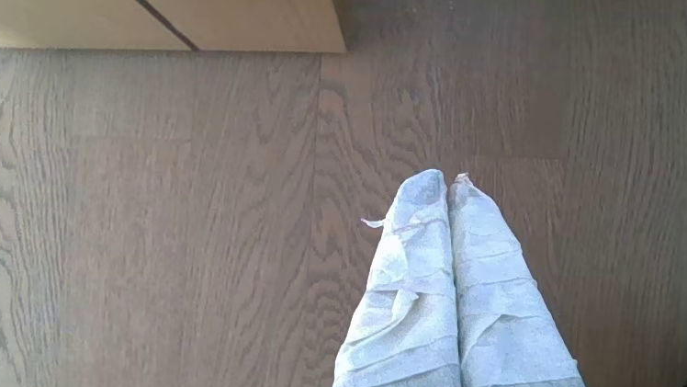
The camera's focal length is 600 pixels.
Estimate the real-world distance between the point at (238, 287) and the point at (10, 283). Use a full sentence.
=> Taking depth into account, the point at (238, 287) and the point at (10, 283) are 25.1 centimetres apart.
Estimate the real-world distance between the point at (181, 66) and the point at (370, 28). Use a full sentence.
=> Taking depth into account, the point at (181, 66) and the point at (370, 28) are 21.0 centimetres apart.
Estimate the real-world distance between the point at (387, 55) and the point at (29, 215). Use a full sentence.
=> Taking depth into account, the point at (387, 55) and the point at (29, 215) are 42.6 centimetres apart.
What is the depth value of the point at (387, 55)? Use a full sentence.
=> The depth at the point at (387, 55) is 65.2 centimetres.
How far back from the lens is the point at (10, 283)? Use a full sentence.
=> In camera coordinates, the point at (10, 283) has a depth of 67.1 centimetres.
If I'm looking through this camera, how far away is the point at (238, 287)? Use a full sentence.
=> The point at (238, 287) sits 65.1 centimetres from the camera.
What's the range from the camera to the point at (29, 215)? Use a full sentence.
=> The depth at the point at (29, 215) is 67.0 centimetres.
